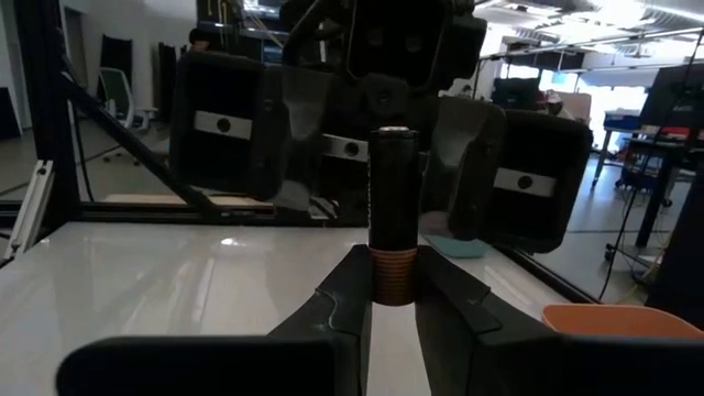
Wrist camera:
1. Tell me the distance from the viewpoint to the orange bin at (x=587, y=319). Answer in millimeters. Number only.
370
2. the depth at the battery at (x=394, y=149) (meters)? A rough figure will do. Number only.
0.09
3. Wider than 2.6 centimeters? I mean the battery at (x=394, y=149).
No
